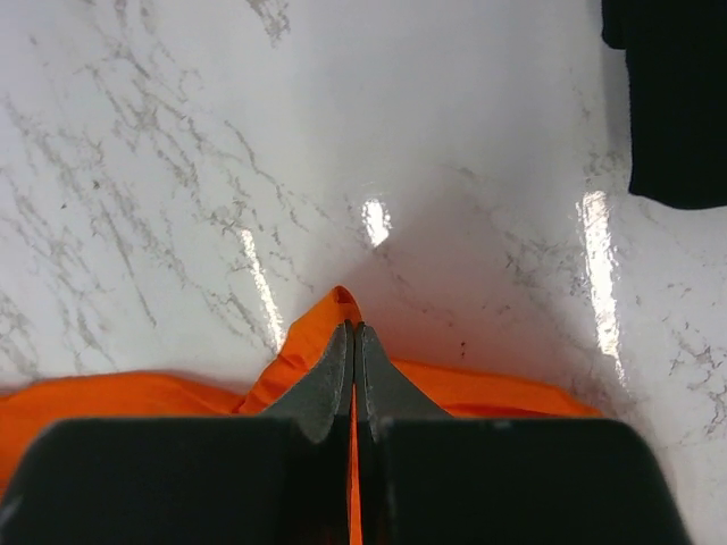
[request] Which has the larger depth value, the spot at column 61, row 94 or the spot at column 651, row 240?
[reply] the spot at column 61, row 94
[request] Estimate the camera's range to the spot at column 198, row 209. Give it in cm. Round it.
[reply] 25 centimeters
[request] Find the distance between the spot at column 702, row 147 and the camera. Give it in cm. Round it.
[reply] 15 centimeters
